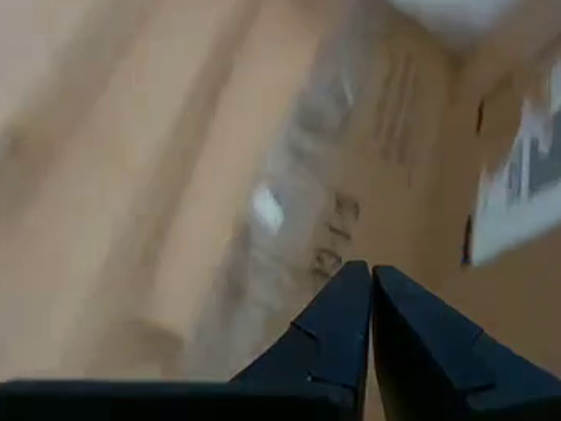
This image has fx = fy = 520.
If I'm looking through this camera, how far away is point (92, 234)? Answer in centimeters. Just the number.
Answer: 17.4
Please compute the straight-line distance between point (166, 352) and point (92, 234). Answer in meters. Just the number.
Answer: 0.045
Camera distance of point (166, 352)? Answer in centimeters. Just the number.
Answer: 16.8
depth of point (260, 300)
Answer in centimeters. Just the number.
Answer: 19.2
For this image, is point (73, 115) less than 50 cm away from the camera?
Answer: Yes
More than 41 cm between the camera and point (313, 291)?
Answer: No
